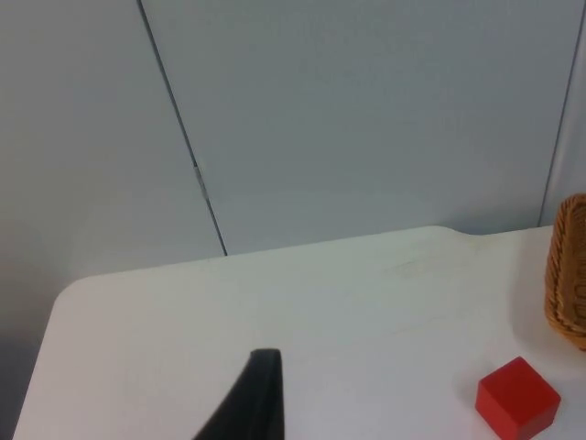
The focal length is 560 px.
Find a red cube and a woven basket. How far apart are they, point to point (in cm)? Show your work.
Red cube: at (517, 402), depth: about 47.0 cm
Woven basket: at (566, 258), depth: about 57.3 cm
Difference across the image: about 14.5 cm
Depth difference = 57.3 - 47.0 = 10.3 cm
Straight-line distance = sqrt(difference across the image^2 + depth difference^2) = sqrt(14.5^2 + 10.3^2) = 17.8 cm
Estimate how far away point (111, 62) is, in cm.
51.3
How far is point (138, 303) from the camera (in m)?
0.68
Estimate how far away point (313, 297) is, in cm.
64.8
